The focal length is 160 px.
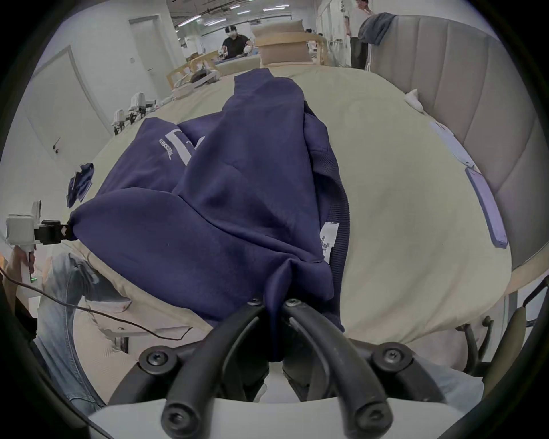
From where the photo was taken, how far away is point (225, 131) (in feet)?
0.678

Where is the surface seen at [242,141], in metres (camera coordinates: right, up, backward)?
(-0.043, 0.105, -0.197)

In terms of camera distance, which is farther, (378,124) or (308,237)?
(378,124)

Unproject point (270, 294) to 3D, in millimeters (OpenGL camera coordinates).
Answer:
(-3, -46, -95)

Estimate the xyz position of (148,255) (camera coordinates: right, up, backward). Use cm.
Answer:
(-13.0, -3.6, -13.4)

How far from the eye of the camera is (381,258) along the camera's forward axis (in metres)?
0.129

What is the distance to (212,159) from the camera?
185mm

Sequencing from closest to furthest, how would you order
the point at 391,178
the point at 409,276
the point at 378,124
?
the point at 409,276, the point at 391,178, the point at 378,124

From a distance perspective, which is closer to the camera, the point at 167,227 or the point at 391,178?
the point at 167,227

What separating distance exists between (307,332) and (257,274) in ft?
0.215

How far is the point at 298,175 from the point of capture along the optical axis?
16.5cm

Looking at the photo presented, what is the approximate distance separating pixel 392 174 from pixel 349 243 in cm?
12.2

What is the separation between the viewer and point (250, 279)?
0.399 ft

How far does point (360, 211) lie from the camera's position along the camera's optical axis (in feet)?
0.511

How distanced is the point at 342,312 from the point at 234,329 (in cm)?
9.5

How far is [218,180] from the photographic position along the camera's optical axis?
0.553 feet

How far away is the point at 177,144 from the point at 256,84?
259mm

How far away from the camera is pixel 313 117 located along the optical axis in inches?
8.67

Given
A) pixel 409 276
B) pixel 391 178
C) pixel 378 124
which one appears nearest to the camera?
pixel 409 276

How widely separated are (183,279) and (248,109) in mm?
270

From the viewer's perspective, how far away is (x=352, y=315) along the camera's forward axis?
0.111m

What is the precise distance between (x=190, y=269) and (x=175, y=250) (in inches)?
0.98

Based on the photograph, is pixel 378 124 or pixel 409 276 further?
pixel 378 124
